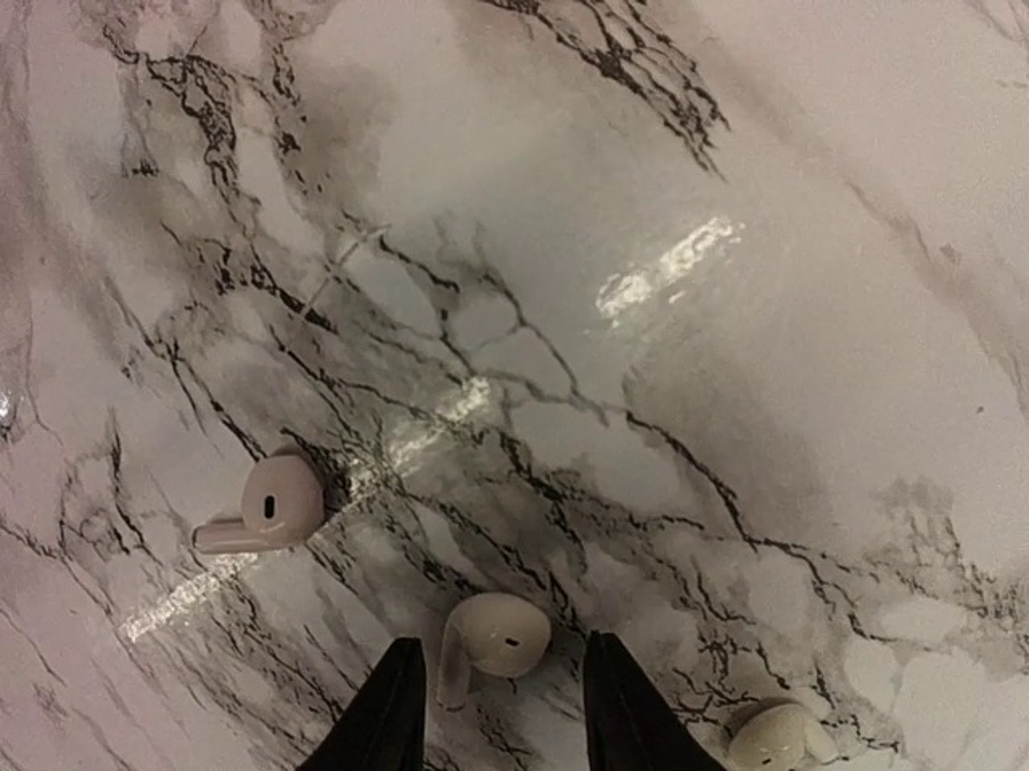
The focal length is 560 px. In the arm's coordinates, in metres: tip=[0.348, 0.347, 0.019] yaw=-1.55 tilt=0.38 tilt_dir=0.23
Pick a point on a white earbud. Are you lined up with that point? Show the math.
White earbud: at (499, 633)
Where the gripper would land: (507, 662)
Gap right in the image ~ -0.002 m
Gap up in the image ~ 0.007 m
Image right, in the arm's axes = (cos(yaw), sin(yaw)) = (cos(-1.55), sin(-1.55)) = (0.021, -1.000)
Image up, in the arm's axes = (-sin(yaw), cos(yaw)) = (1.000, 0.021)
Move = gap right * image right + gap up * image up = -0.002 * (0.021, -1.000) + 0.007 * (1.000, 0.021) = (0.007, 0.002) m
New position = tip + move = (0.348, 0.347) + (0.007, 0.002) = (0.355, 0.349) m
Distance to move = sqrt(0.007**2 + 0.002**2) = 0.007 m
Lined up (within 0.02 m)? 0.007 < 0.02, so yes
